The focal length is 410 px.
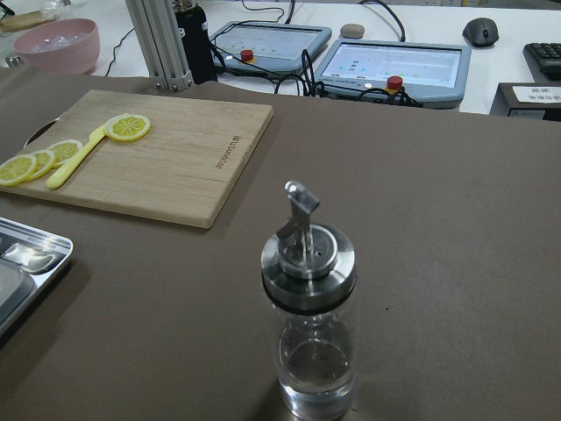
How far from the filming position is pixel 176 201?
18.70 inches

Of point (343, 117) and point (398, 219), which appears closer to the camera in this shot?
point (398, 219)

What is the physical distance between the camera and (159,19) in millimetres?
604

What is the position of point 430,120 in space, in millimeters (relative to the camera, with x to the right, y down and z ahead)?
(208, -124, 566)

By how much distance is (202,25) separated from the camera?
29.10 inches

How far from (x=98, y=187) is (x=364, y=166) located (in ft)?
1.095

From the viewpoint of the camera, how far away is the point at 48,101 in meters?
0.708

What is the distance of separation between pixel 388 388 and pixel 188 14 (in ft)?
2.217

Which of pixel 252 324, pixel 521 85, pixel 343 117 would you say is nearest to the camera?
pixel 252 324

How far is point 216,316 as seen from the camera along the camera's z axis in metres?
0.382

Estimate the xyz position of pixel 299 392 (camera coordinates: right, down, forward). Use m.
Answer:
(0.012, 0.125, 0.276)

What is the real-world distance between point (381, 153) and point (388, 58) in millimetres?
425

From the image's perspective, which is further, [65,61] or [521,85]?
[65,61]

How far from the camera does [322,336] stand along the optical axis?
234 mm

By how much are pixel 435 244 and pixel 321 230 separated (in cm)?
24.2

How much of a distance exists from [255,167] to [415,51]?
0.546m

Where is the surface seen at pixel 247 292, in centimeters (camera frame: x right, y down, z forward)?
(-3.3, 8.2, 39.8)

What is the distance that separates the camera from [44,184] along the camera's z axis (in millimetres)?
518

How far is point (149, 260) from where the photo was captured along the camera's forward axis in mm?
437

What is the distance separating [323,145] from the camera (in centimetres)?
55.0

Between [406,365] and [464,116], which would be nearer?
[406,365]

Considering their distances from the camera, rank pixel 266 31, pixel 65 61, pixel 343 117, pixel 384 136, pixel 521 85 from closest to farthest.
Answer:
pixel 384 136, pixel 343 117, pixel 521 85, pixel 65 61, pixel 266 31

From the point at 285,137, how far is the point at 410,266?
0.262 m
